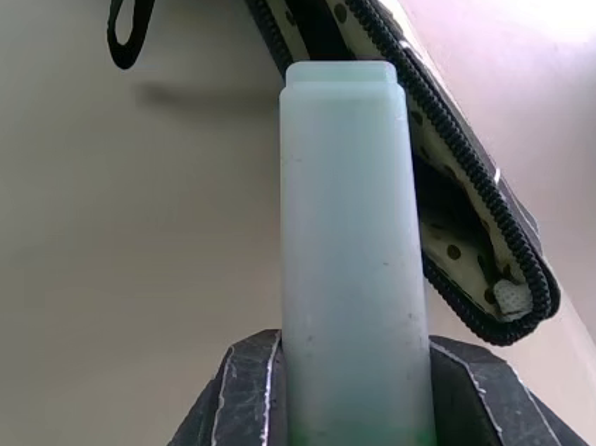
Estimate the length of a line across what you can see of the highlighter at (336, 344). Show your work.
True span ≈ 2.3 cm
Edges: (282, 346), (429, 343)
Apparent span = √((429 - 282)² + (346 - 343)²) = 147 px
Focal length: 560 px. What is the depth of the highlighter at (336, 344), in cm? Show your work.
Depth = focal length × true span / apparent span = 560 × 2.3 / 147 = 8.8 cm
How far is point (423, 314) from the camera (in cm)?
8.9
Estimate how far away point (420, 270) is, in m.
0.091
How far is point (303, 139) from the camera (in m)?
0.094
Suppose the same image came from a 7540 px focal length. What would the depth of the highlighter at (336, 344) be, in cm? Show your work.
Depth = focal length × true span / apparent span = 7540 × 2.3 / 147 = 118.0 cm
